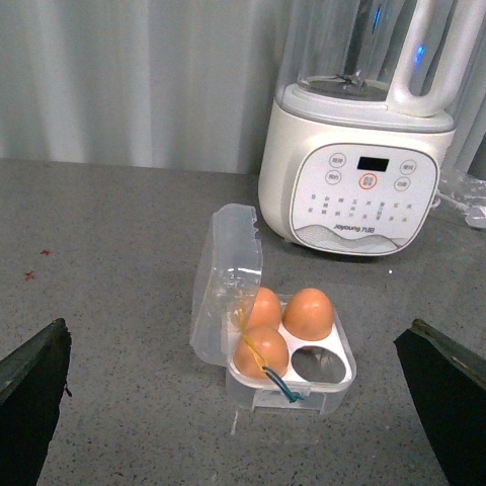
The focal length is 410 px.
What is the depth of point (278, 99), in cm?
47.2
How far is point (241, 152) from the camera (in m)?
0.70
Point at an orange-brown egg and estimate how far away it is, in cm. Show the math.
Position in the image: (310, 314)
Endpoints: (309, 289), (309, 340)
Apparent size = 340 - 289 = 51 px
True size: about 4.3 cm
Distance from the camera = focal length * true size / apparent size = 410 * 4.3 / 51 = 34.6 cm
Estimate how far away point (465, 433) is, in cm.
7.9
